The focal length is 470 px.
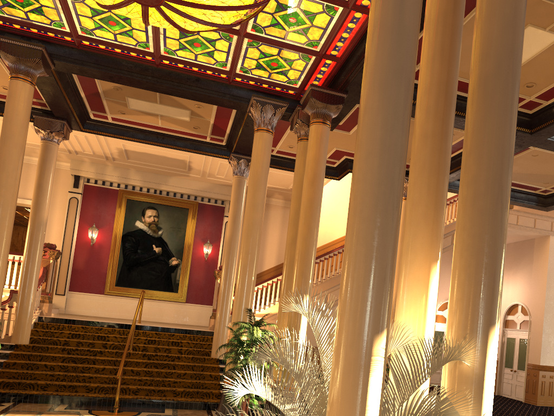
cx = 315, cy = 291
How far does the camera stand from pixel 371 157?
299 centimetres

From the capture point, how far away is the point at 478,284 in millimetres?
3162

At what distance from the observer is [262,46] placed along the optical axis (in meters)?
7.33

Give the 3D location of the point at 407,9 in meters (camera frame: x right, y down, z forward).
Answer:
(0.58, -1.83, 3.05)

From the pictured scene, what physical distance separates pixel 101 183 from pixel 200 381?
8610 mm

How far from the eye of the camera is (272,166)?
1225 cm

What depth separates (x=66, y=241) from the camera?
1475 centimetres

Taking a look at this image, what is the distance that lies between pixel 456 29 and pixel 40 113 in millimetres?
10102

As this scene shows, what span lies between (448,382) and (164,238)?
14026 mm

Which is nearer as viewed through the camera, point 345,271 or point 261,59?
point 345,271

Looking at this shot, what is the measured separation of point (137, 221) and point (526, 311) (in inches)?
544

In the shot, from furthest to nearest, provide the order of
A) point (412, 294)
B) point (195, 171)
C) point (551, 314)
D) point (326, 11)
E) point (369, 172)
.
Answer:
point (551, 314)
point (195, 171)
point (326, 11)
point (412, 294)
point (369, 172)

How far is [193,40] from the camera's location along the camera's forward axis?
7353mm

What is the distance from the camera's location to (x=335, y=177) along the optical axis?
12.7m

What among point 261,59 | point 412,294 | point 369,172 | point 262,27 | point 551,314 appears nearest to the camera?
point 369,172

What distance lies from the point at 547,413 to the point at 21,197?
17.5m

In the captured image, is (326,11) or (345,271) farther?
(326,11)

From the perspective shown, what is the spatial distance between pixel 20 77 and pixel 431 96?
6766 millimetres

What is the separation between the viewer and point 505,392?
17.2m

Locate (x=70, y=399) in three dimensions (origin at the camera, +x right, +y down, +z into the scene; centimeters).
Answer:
(-462, 205, 898)

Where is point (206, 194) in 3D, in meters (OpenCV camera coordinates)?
(-3.66, -3.26, 15.79)

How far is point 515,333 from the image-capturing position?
17095 mm

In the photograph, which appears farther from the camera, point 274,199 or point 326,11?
point 274,199
